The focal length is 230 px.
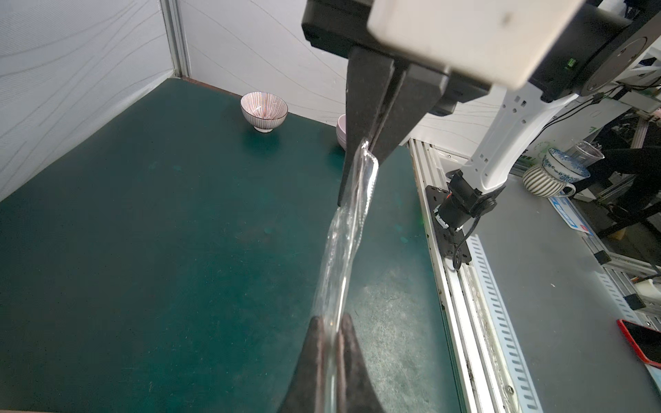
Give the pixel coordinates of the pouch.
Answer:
(343,257)

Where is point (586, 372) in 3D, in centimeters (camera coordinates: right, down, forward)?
(47.4, 29.5, 42.3)

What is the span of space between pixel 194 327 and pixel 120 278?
0.401 feet

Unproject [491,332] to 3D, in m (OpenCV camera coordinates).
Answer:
(0.298, 0.224, 0.418)

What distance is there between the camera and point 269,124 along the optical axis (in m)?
0.55

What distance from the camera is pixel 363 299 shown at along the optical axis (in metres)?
0.39

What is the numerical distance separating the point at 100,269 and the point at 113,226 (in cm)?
6.5

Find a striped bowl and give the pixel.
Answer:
(263, 111)

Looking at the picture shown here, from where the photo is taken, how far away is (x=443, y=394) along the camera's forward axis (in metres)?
0.34

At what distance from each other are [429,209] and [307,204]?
1.008 ft

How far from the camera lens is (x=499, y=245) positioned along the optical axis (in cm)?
57.1

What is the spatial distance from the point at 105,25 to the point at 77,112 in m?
0.17

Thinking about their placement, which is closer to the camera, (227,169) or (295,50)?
(227,169)

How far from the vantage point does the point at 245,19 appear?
0.58m

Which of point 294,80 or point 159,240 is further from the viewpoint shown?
point 294,80

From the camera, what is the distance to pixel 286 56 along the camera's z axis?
626mm

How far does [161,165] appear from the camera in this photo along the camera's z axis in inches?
17.56

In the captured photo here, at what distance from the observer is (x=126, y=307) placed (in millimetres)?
298

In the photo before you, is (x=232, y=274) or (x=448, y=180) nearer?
(x=232, y=274)
